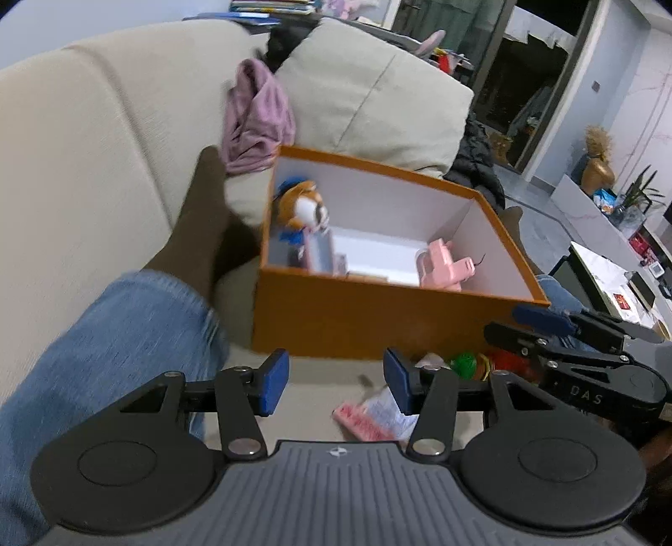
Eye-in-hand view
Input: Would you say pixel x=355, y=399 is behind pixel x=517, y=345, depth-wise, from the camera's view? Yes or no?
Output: yes
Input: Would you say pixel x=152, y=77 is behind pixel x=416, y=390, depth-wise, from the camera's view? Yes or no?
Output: yes
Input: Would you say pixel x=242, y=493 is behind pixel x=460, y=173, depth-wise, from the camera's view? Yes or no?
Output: no
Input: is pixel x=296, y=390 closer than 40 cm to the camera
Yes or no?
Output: yes
